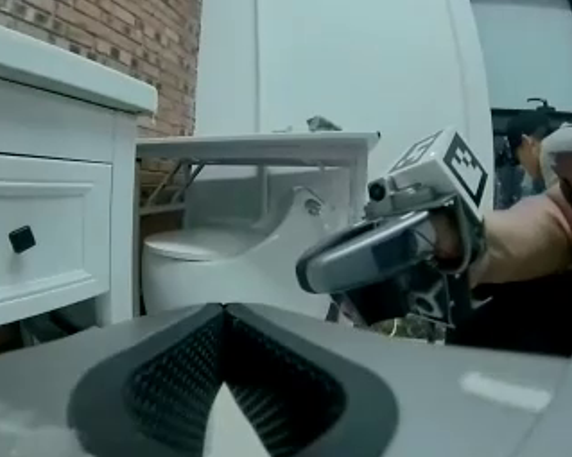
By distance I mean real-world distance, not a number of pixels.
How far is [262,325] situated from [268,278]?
2.187 ft

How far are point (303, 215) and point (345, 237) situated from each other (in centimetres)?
53.7

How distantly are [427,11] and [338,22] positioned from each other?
428 millimetres

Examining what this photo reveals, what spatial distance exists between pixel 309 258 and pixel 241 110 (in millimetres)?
1246

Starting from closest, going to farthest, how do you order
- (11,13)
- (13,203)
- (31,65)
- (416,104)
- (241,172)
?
(31,65)
(13,203)
(11,13)
(416,104)
(241,172)

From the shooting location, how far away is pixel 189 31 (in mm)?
1136

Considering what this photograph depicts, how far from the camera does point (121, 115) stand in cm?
36.2

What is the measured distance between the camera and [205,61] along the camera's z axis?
49.42 inches

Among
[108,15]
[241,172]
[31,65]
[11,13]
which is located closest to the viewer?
[31,65]

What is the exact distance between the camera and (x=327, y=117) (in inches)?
46.57

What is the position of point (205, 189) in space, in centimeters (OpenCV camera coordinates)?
(-42.5, -20.3, 139.0)

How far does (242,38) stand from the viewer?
118.8 centimetres

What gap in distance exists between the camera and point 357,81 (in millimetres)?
1122

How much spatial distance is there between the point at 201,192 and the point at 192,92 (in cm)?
56.5

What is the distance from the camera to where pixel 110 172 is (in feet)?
1.200

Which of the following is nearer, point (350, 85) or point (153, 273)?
point (153, 273)

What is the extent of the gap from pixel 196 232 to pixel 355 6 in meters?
1.266

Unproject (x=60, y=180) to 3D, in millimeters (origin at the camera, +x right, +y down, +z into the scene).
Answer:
(-306, -53, 284)

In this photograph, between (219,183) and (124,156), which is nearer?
(124,156)

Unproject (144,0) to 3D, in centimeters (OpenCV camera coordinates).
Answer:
(-57.5, -98.9, 79.5)

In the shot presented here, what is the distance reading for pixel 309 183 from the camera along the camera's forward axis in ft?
4.157

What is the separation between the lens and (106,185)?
36.3 cm

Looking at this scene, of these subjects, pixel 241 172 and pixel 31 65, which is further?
pixel 241 172
